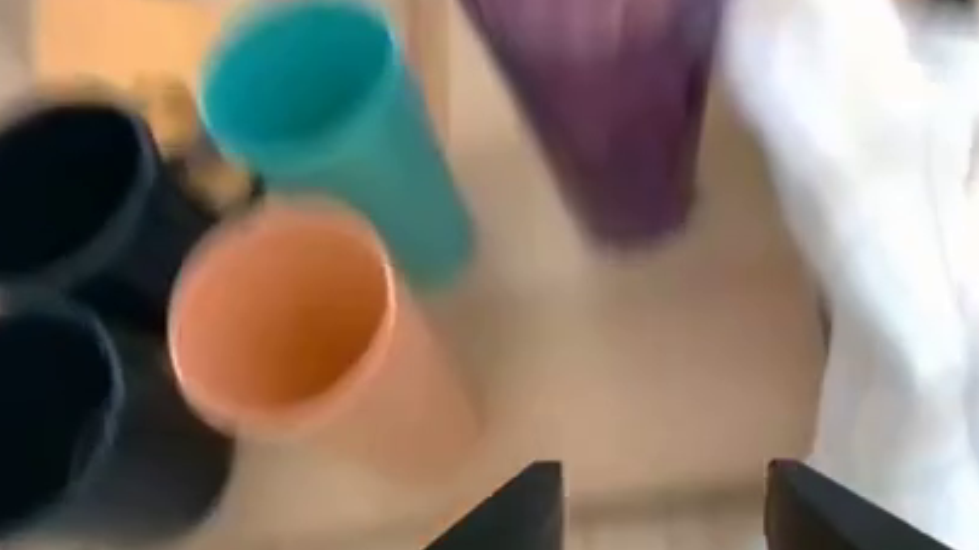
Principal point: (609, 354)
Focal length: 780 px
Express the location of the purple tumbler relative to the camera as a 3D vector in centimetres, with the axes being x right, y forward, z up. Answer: 0.6, 24.6, 10.2
